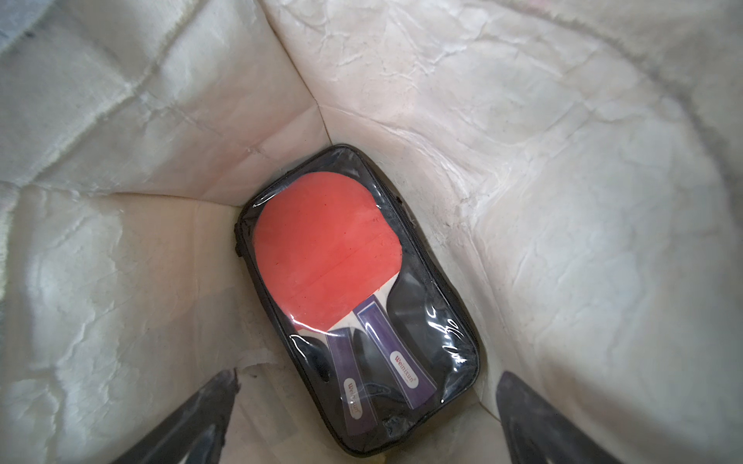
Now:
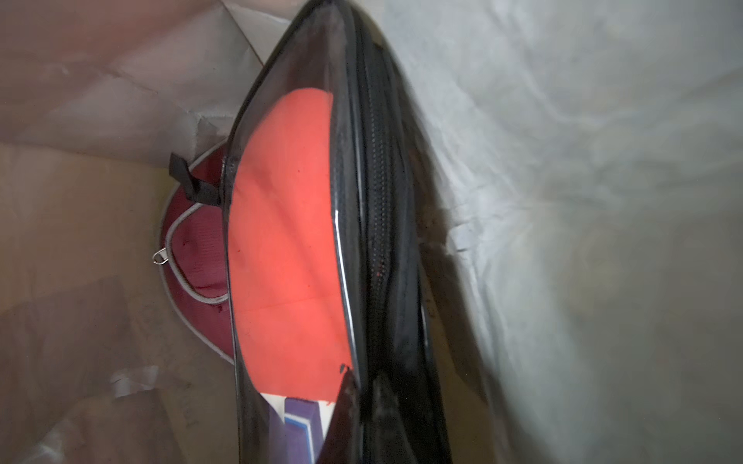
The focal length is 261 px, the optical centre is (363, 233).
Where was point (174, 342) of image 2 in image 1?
[265, 356]
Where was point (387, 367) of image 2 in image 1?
moved
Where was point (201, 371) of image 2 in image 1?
[286, 377]
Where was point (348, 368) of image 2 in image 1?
moved
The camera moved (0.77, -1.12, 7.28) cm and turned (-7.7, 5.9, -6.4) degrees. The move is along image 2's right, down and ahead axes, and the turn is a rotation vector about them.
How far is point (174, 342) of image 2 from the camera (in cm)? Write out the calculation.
Match in image 1: (265, 356)
Lens distortion: small, but non-square pixels can throw off triangulation
Depth by eye ~ 21.6 cm
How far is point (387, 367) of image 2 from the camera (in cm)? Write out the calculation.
Match in image 1: it moved, so can't triangulate
Depth by eye ~ 8.5 cm
